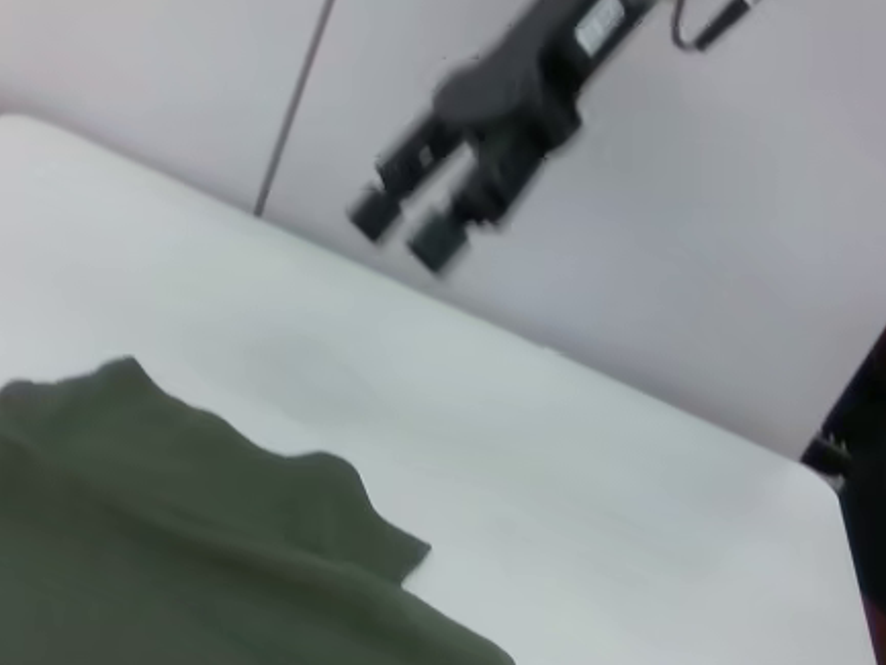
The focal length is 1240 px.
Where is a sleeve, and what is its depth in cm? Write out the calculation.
Pixel: (144, 442)
Opposite edges: (39, 385), (415, 565)
Size in pixels = √((415 − 39)² + (565 − 385)²) = 417 px
Physical size ≈ 18.2 cm
Depth = focal length × physical size / size in pixels = 1240 × 18.2 / 417 = 54.1 cm
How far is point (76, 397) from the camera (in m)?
0.551
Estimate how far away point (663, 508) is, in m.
0.664
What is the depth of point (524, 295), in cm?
80.2
